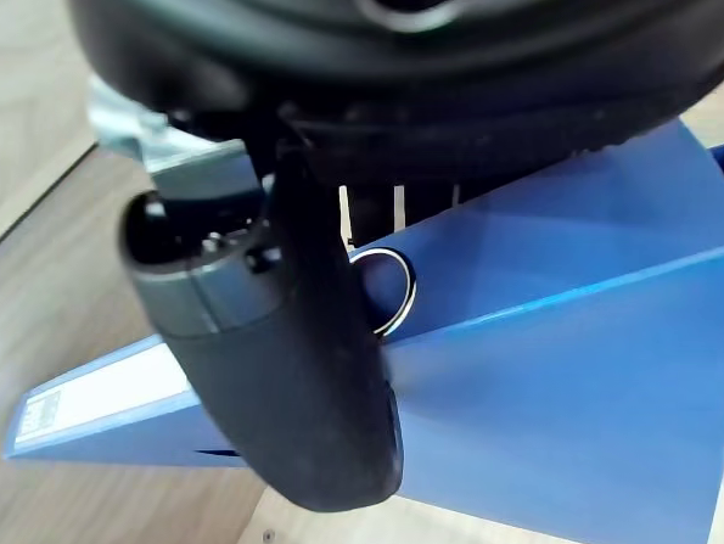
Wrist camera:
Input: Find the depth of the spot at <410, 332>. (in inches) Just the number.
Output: 3.2
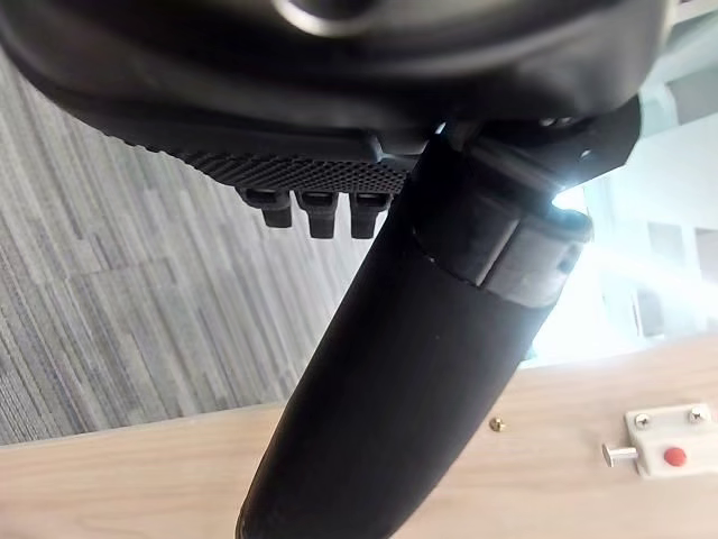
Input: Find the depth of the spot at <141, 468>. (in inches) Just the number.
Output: 10.6
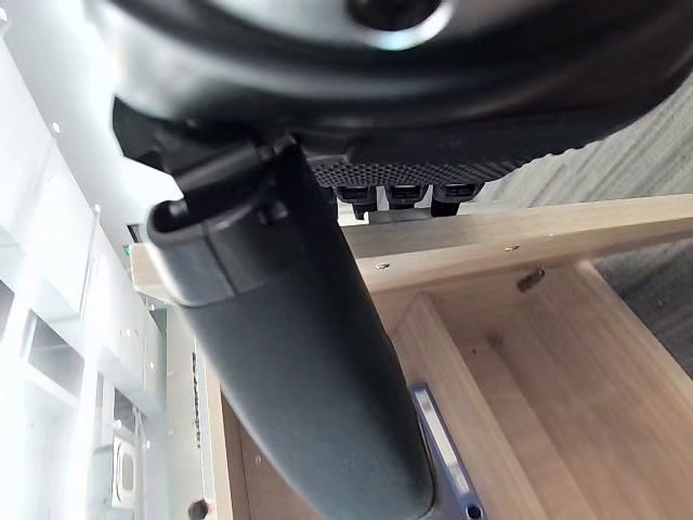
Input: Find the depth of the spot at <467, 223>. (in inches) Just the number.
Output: 5.7
